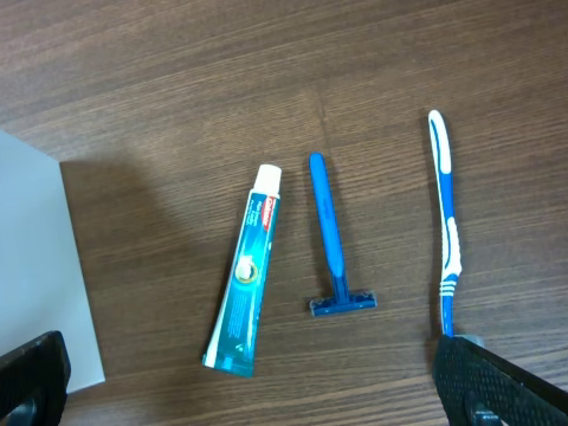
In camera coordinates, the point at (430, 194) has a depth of 275 mm.
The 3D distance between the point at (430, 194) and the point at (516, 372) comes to 212 mm.
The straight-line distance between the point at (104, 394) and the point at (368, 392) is 183 mm.
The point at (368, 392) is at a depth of 249 mm.
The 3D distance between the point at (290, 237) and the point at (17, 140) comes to 212 mm.
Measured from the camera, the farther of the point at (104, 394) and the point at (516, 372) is the point at (104, 394).
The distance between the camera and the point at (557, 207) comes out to 263 mm.
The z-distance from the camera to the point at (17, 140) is 266 mm.
